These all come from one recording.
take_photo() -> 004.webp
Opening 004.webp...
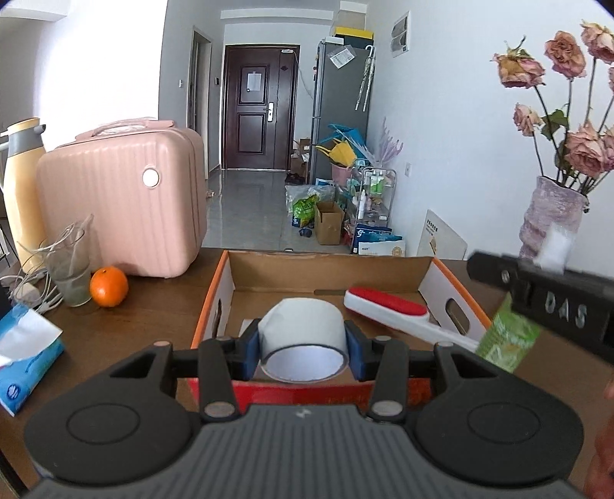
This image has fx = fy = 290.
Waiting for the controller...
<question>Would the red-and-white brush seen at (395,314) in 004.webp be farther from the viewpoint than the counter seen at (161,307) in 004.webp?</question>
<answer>No.</answer>
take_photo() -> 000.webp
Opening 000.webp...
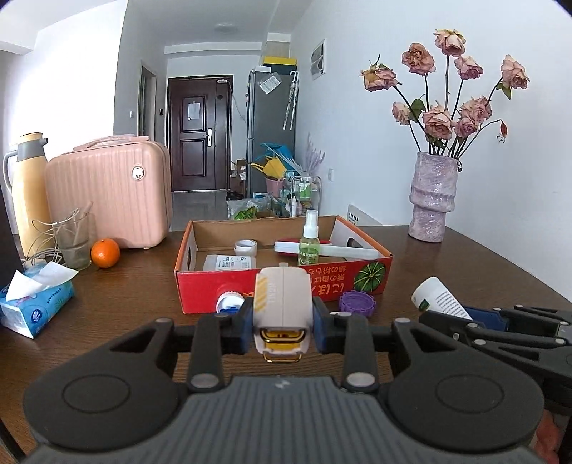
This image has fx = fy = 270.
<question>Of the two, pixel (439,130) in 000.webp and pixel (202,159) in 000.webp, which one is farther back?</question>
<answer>Pixel (202,159) in 000.webp.</answer>
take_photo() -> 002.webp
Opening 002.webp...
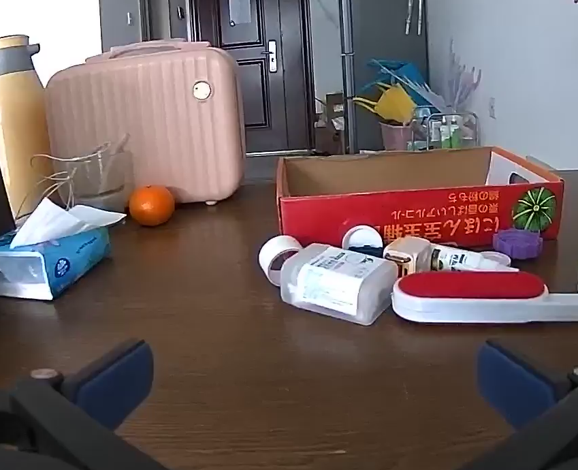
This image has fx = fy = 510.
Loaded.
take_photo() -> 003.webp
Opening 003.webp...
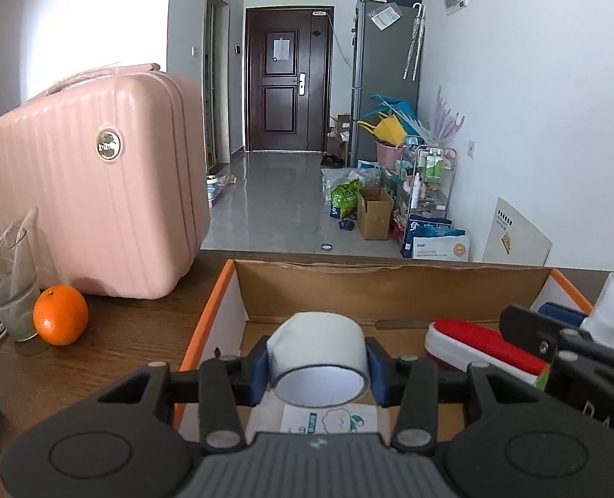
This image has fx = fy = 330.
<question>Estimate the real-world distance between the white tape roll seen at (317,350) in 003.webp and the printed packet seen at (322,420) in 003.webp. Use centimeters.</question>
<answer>About 8.1cm.</answer>
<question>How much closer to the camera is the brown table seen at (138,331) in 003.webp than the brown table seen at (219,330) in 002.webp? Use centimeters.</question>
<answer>13.6cm.</answer>
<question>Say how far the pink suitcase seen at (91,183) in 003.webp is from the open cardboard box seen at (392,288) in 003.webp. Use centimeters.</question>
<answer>About 30.0cm.</answer>
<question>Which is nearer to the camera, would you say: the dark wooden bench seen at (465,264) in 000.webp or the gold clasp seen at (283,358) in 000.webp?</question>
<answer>The gold clasp.</answer>
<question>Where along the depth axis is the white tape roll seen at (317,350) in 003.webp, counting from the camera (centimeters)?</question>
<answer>About 11.8cm.</answer>
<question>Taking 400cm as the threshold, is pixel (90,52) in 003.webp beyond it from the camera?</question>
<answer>No.</answer>
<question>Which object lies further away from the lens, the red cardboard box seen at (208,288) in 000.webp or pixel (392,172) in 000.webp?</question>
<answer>Pixel (392,172) in 000.webp.</answer>
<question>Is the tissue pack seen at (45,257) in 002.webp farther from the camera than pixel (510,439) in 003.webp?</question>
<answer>Yes.</answer>
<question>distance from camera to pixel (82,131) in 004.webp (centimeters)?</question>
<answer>About 209.4cm.</answer>
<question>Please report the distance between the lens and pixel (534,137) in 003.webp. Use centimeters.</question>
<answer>About 95.8cm.</answer>
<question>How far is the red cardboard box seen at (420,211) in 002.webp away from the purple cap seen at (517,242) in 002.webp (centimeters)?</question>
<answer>About 11.1cm.</answer>
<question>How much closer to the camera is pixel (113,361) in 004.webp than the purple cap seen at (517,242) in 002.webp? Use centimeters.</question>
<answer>21.6cm.</answer>
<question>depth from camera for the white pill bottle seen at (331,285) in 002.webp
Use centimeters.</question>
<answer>About 41.7cm.</answer>
